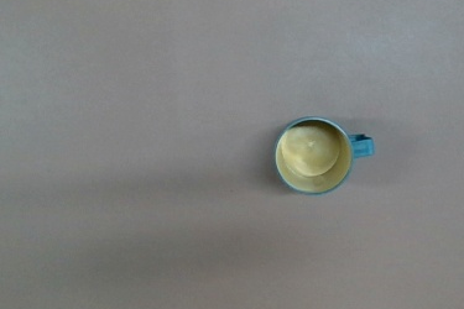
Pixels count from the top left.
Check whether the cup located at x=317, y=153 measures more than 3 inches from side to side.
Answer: yes
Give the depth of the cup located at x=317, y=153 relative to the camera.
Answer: 59.0 centimetres
